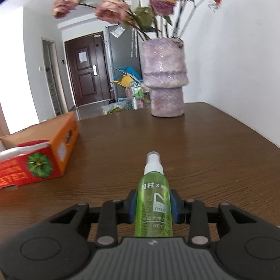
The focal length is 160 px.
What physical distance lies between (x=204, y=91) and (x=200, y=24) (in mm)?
302

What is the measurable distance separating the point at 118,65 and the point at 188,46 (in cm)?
239.1

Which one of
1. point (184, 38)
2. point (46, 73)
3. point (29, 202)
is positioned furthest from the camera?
point (46, 73)

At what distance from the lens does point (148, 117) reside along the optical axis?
507 mm

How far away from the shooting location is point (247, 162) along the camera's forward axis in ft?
0.797

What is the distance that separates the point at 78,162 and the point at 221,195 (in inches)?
11.11

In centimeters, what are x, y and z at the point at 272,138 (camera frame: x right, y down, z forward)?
(31.6, -1.2, 28.8)

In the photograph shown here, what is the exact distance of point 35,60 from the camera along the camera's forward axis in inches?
93.51

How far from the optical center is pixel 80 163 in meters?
0.321

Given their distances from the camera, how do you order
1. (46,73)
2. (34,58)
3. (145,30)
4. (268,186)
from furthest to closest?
(46,73) → (34,58) → (145,30) → (268,186)

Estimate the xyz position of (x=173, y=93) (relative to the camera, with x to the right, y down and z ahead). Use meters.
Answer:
(0.095, -0.138, 0.453)

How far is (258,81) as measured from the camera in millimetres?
304

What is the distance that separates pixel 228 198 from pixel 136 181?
0.140m

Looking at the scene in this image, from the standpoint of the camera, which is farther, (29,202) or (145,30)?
(145,30)

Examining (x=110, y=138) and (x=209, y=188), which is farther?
(x=110, y=138)

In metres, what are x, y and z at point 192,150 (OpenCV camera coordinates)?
(0.103, 0.020, 0.303)

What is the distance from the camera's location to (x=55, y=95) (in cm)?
348.4

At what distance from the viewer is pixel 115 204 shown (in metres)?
0.089

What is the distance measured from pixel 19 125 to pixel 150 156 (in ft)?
10.797

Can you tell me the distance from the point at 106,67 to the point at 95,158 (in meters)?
4.604

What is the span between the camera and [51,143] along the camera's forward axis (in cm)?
25.9

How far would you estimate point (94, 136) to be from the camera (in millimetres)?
435
